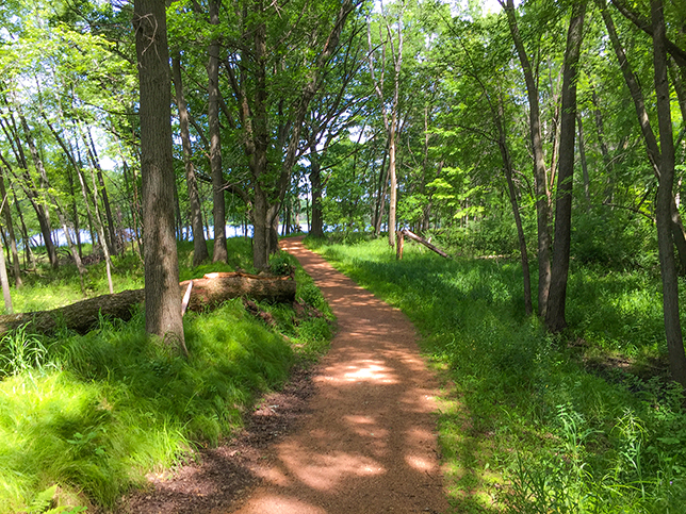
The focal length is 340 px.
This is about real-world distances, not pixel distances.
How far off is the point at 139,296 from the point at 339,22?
759 cm

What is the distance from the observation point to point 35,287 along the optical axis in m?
12.2

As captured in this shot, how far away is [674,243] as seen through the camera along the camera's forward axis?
8844 mm

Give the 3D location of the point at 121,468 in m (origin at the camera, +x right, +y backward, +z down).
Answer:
(-1.79, -2.75, 1.71)

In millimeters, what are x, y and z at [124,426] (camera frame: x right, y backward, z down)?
(-1962, -3045, 1518)

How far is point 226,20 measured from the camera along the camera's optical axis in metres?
7.33

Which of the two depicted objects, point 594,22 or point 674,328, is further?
point 594,22

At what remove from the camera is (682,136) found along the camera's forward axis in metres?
6.19

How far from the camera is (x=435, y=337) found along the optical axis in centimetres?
686

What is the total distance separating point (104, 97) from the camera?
11.7 meters

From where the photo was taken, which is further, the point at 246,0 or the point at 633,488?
the point at 246,0

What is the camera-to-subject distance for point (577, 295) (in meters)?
9.36

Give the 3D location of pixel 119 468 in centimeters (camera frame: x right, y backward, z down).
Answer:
(-180, -274, 171)

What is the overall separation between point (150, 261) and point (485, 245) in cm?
1416

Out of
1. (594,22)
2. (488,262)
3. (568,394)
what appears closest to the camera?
(568,394)

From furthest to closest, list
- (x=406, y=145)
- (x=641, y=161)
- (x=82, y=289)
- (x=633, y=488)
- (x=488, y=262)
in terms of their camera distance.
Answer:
(x=406, y=145)
(x=488, y=262)
(x=82, y=289)
(x=641, y=161)
(x=633, y=488)

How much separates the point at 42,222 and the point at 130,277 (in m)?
7.87

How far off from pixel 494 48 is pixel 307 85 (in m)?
4.42

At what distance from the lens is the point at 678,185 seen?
9594mm

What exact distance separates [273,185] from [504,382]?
7.13 m

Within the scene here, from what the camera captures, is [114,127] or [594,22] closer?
[594,22]

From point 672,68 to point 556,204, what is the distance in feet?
9.29

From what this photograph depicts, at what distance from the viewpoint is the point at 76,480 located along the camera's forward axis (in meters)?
2.54
